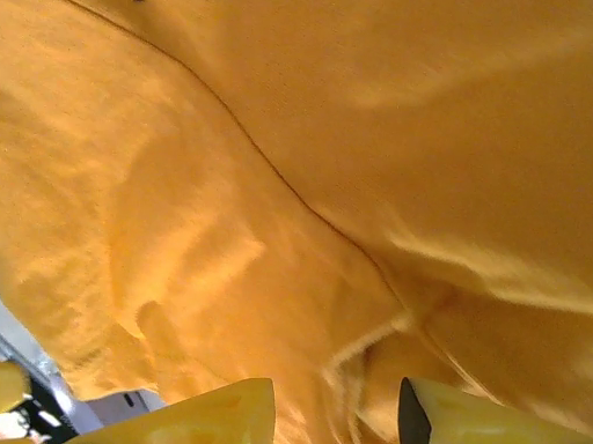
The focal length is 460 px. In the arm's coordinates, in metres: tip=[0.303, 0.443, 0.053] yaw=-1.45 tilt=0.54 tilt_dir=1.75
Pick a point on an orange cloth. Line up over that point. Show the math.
Orange cloth: at (346, 365)
Going straight down, the gripper lands at: (380, 345)
Gap right in the picture: about -0.009 m
Gap up in the picture: about -0.011 m
Picture right, in the arm's axes = (cos(yaw), sin(yaw)) = (cos(-1.45), sin(-1.45)) = (0.121, -0.993)
Picture up, in the arm's axes = (-sin(yaw), cos(yaw)) = (0.993, 0.121)
Move = gap right * picture right + gap up * picture up = -0.009 * (0.121, -0.993) + (-0.011) * (0.993, 0.121) = (-0.012, 0.008) m
Goal = tip + move = (0.303, 0.443) + (-0.012, 0.008) = (0.291, 0.451) m
Distance to move = sqrt((-0.012)^2 + 0.008^2) = 0.014 m
Already lined up (within 0.02 m)? 0.014 < 0.02, so yes
